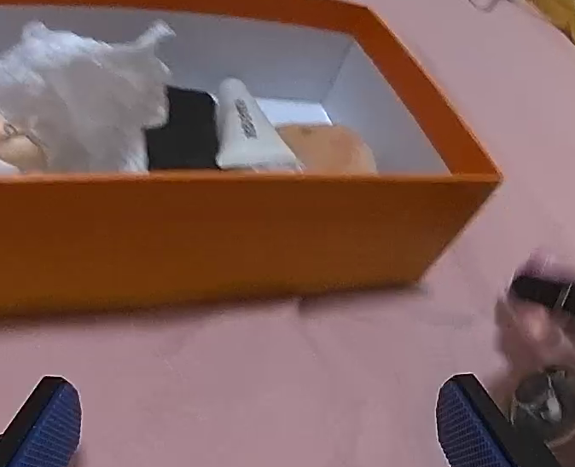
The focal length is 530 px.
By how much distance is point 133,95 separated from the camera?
0.502ft

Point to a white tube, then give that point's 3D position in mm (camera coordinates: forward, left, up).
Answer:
(251,127), at (201, 14, 41)

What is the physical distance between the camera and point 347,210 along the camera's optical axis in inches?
6.30

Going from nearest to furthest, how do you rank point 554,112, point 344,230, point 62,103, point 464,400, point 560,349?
point 464,400 → point 62,103 → point 344,230 → point 560,349 → point 554,112

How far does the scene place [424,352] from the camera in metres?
0.198

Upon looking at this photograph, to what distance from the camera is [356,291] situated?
20.6 centimetres

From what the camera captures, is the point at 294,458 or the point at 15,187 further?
the point at 294,458

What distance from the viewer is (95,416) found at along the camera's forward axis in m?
0.139

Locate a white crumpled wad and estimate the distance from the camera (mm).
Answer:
[80, 97], 145 mm

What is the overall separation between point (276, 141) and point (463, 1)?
1.506 ft

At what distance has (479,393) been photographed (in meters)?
0.100

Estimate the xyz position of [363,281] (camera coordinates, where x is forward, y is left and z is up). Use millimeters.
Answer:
(203, -29, -19)

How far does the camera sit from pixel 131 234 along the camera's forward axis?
0.136 m

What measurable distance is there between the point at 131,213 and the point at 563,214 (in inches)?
10.90

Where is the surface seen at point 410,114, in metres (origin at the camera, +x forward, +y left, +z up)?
(0.224, -0.054, 0.052)

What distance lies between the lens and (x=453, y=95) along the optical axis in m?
0.355

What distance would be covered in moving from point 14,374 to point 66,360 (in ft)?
0.057

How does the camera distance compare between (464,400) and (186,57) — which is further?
(186,57)

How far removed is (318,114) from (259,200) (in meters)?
0.150
